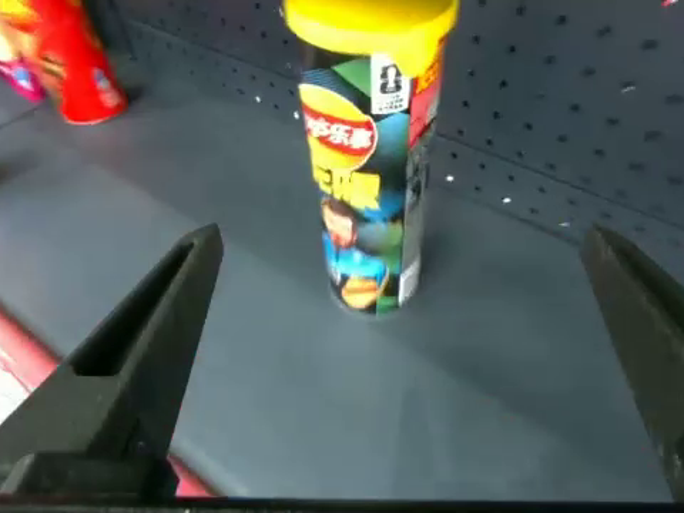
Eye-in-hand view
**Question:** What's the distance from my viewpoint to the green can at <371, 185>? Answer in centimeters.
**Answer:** 23.0

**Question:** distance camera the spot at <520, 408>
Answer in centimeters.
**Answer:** 28.5

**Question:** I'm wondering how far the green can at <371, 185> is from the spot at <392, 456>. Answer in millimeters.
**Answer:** 157

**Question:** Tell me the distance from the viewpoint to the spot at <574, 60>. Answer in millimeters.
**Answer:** 288

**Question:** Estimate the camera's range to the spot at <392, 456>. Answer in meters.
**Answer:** 0.270

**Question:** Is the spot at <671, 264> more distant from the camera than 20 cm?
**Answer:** Yes.

